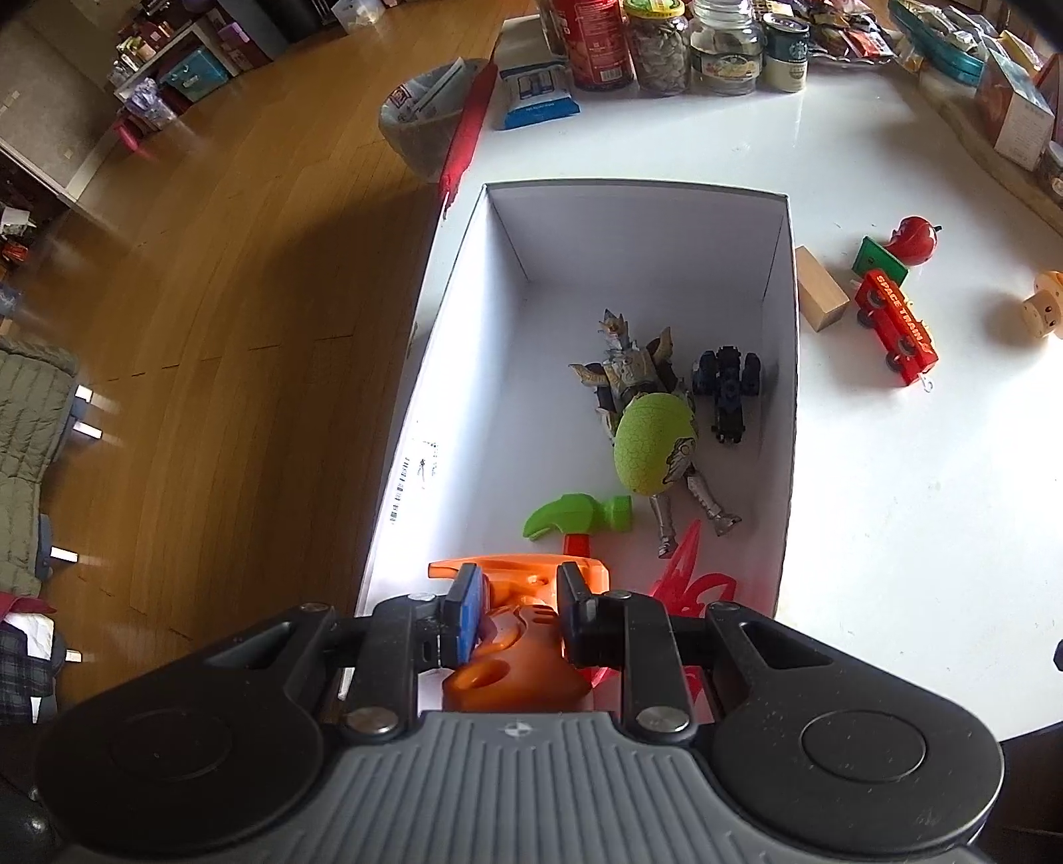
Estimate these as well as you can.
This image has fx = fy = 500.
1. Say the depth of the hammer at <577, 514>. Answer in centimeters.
Around 31.4 centimeters.
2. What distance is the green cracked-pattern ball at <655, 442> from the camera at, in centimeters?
Around 27.6 centimeters.
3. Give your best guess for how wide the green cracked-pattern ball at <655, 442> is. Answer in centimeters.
Around 4.8 centimeters.
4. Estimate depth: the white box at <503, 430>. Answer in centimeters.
Around 37.1 centimeters.
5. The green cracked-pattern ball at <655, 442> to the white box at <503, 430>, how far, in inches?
Around 5.1 inches.
